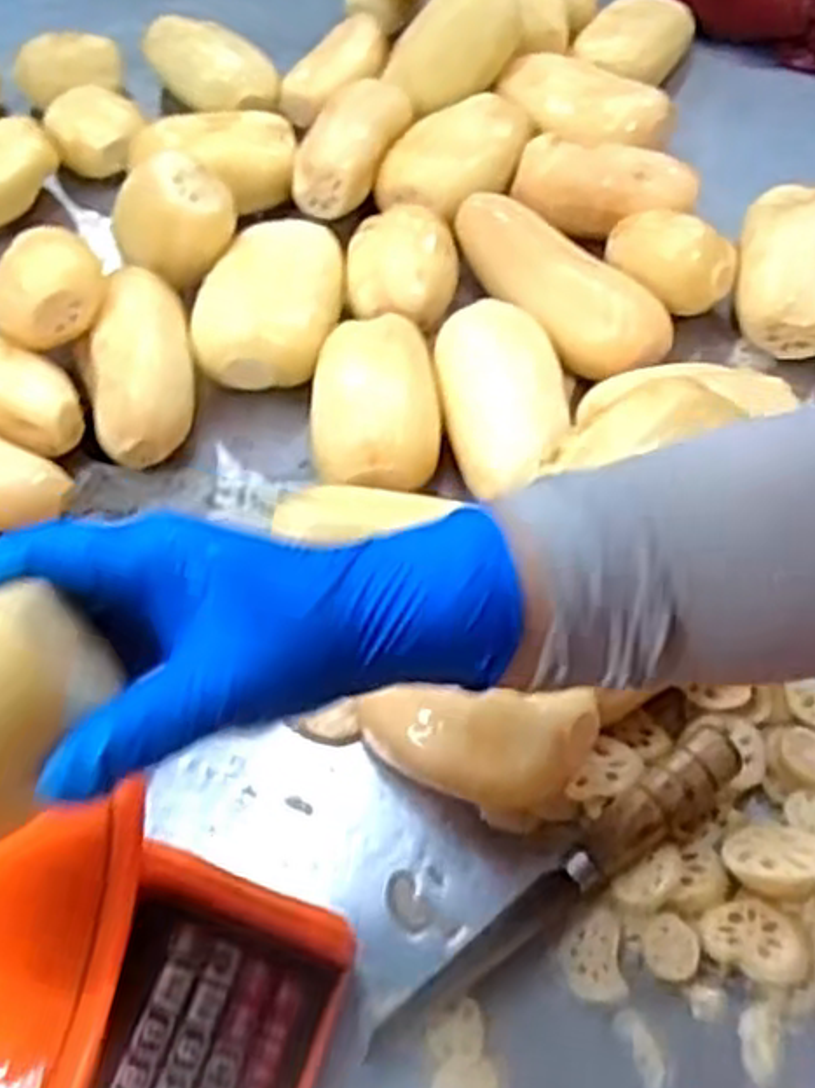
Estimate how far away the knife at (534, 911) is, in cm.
49.7
